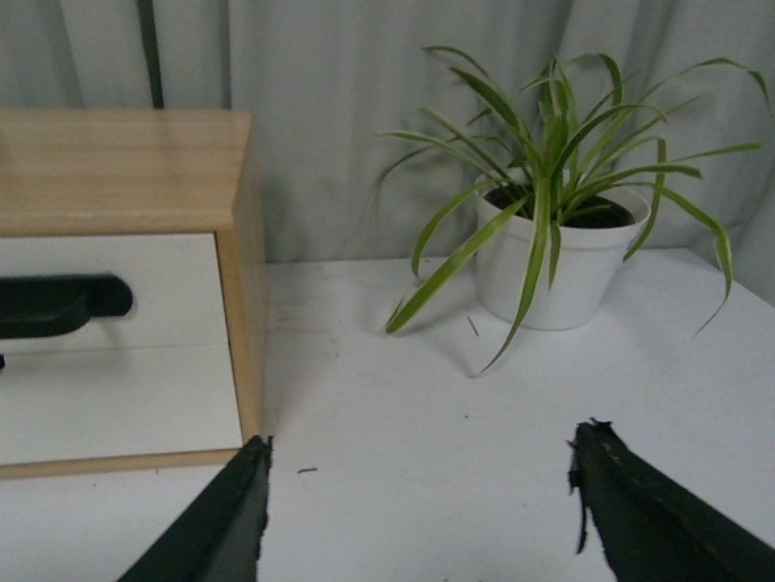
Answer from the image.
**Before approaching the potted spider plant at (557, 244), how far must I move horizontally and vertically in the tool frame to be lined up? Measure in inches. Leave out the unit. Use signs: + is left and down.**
-6.6, 3.9

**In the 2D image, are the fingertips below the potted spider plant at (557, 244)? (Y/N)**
Y.

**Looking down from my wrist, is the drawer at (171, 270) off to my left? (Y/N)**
Y.

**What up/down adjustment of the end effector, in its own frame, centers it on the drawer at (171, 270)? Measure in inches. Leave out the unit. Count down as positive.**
2.3

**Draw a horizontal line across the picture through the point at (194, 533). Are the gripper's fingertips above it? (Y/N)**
Y.

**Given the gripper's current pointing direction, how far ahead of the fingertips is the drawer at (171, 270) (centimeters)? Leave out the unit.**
20.5

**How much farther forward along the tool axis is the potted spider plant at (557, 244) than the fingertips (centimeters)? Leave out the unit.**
35.5

